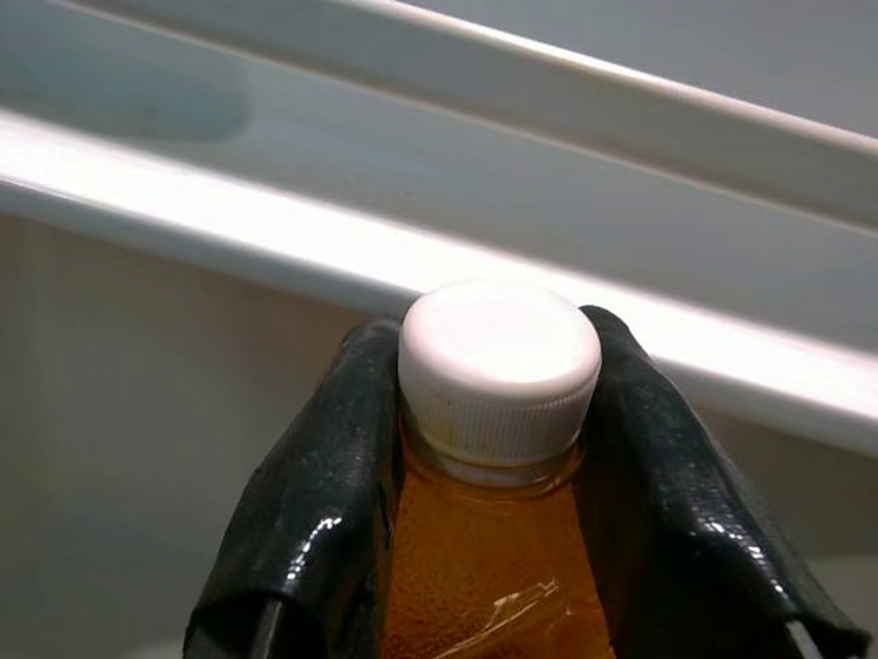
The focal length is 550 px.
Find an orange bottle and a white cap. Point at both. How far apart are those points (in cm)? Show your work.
Orange bottle: at (491, 582), depth: about 8.5 cm
White cap: at (498, 356), depth: about 7.0 cm
Offset in the image plane: about 3.6 cm
Depth offset = 8.5 - 7.0 = 1.5 cm
Total distance = sqrt(offset in the image plane^2 + depth offset^2) = sqrt(3.6^2 + 1.5^2) = 3.9 cm
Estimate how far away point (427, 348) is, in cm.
7.0
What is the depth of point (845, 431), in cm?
11.6
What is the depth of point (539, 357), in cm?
7.0
